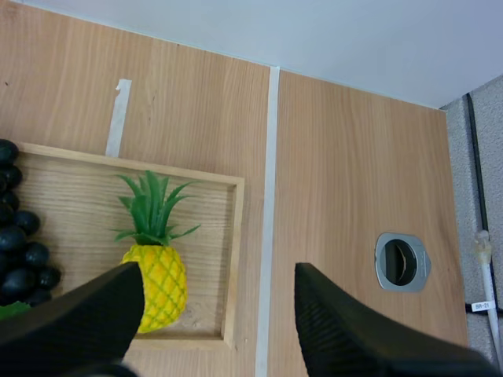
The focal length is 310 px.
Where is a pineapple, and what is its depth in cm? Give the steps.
Location: (164, 287)
Endpoints: (152, 330), (160, 180)
Span in pixels = √((160 − 152)² + (330 − 180)²) = 150 px
Actual span ≈ 11.5 cm
Depth = focal length × actual span ÷ span in pixels = 310 × 11.5 ÷ 150 = 23.8 cm
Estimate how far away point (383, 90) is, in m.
0.405
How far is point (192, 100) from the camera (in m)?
0.332
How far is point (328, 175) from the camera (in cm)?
36.3
